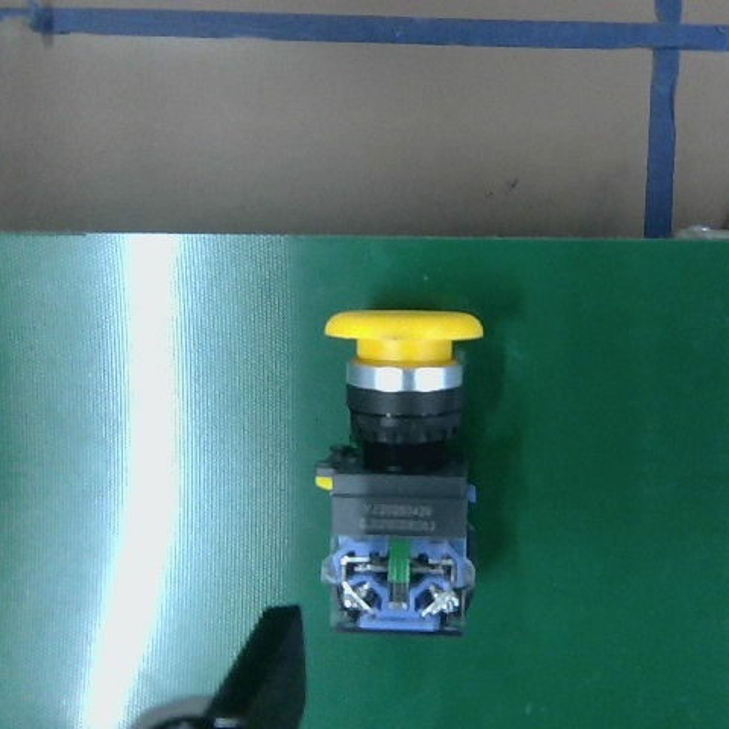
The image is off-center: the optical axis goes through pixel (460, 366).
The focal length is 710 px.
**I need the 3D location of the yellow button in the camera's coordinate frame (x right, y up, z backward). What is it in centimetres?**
(-1.6, -3.0, -17.6)

